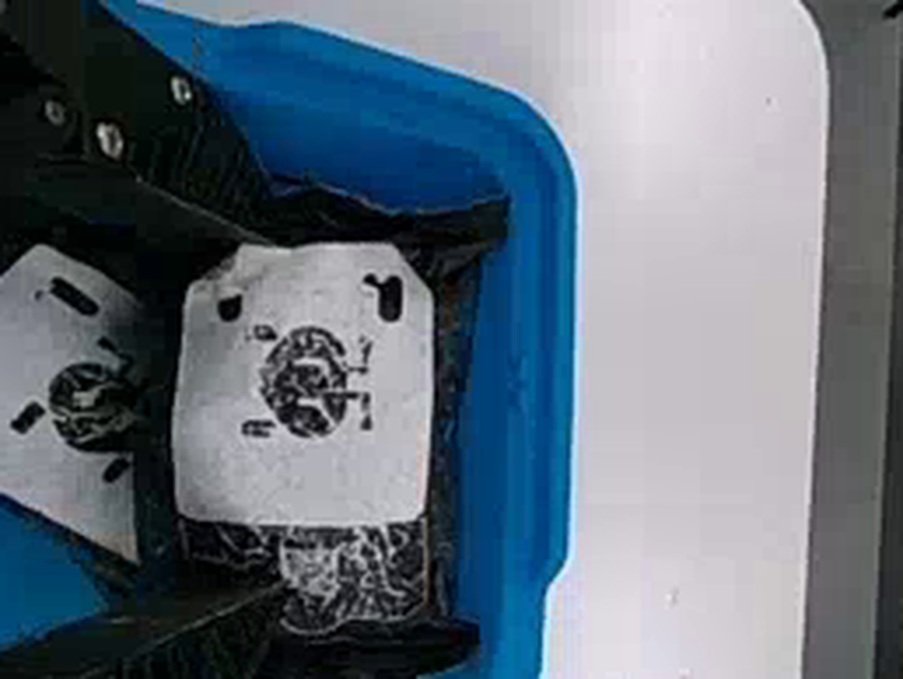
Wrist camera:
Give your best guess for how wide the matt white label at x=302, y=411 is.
55 mm

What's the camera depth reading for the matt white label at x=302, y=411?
167 mm

